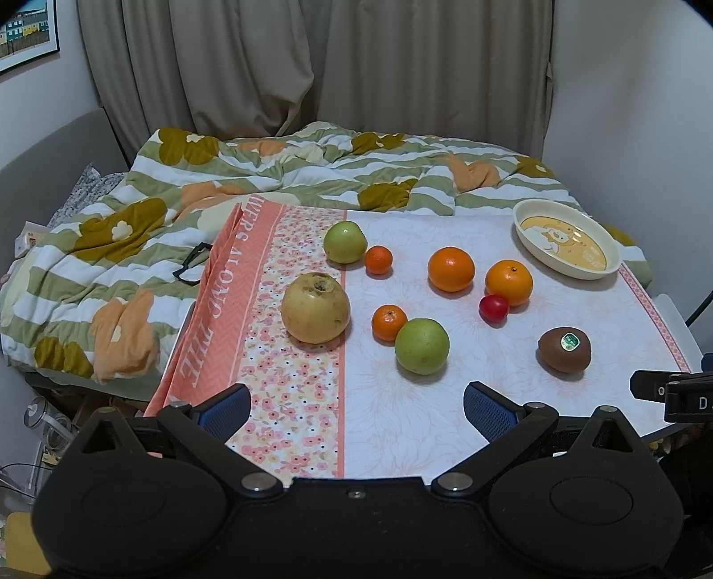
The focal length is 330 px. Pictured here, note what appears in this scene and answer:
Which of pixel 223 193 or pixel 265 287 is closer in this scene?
pixel 265 287

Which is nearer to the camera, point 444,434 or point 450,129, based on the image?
point 444,434

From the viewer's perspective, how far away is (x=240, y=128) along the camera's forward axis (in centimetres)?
126.8

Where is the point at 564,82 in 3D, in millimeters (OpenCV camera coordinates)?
(896, -983, 965)

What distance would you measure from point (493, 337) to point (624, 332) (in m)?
0.21

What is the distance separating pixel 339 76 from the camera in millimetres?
1197

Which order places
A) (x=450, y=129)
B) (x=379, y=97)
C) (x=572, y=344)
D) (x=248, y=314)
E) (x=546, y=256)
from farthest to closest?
(x=450, y=129)
(x=379, y=97)
(x=546, y=256)
(x=248, y=314)
(x=572, y=344)

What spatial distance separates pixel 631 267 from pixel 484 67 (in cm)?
115.2

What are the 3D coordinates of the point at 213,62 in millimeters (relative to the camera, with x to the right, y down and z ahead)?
(-606, -1050, 1017)

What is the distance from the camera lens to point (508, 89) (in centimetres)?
121.1

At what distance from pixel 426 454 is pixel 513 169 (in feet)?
3.79

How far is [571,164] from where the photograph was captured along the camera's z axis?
1.10 metres

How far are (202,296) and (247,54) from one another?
1.25 meters

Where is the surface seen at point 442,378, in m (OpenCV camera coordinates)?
(0.084, 0.067, 0.314)

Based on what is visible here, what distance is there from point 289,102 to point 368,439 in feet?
4.51

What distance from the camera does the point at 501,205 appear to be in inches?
36.06

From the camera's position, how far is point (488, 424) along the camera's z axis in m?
0.12

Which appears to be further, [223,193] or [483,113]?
[483,113]

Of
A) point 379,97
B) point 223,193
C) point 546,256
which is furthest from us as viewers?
point 379,97

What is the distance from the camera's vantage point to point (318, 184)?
95.8 cm

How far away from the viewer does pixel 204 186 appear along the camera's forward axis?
0.91 metres

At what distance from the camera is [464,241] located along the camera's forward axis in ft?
1.53

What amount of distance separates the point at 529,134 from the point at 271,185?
1.26 metres
